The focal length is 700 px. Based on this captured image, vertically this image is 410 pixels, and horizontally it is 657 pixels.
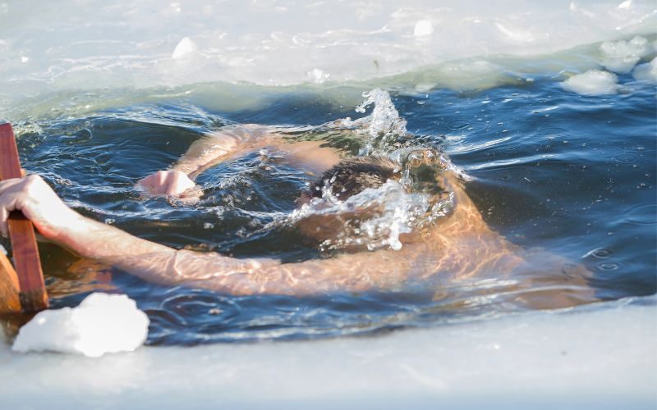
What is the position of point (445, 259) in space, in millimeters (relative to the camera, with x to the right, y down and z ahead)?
(462, 216, 2756)

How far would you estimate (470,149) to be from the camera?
3873 mm

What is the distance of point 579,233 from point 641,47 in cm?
271

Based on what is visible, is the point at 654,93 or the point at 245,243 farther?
the point at 654,93

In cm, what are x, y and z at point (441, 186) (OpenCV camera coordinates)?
(52, -9, 321)

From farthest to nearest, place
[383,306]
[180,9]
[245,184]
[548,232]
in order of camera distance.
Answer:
[180,9] > [245,184] > [548,232] > [383,306]

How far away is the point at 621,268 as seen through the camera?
271cm

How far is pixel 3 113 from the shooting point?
182 inches

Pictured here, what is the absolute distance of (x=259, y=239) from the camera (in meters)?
3.00

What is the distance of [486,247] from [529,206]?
1.52 feet

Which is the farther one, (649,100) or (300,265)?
(649,100)

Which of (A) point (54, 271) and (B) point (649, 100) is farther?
(B) point (649, 100)

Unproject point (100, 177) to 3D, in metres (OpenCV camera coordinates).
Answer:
(-1.22, -0.15, 3.72)

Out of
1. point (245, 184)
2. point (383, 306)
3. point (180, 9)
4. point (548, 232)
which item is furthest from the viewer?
point (180, 9)

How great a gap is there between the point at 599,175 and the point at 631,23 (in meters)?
2.53

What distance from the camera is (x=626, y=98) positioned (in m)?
4.33

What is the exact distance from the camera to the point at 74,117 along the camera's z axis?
14.7ft

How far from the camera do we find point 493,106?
443 centimetres

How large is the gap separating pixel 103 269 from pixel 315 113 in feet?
7.35

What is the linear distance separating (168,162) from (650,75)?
319cm

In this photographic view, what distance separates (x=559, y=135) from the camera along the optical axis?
12.8 ft

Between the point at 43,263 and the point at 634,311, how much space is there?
2.19 m

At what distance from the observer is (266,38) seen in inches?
214
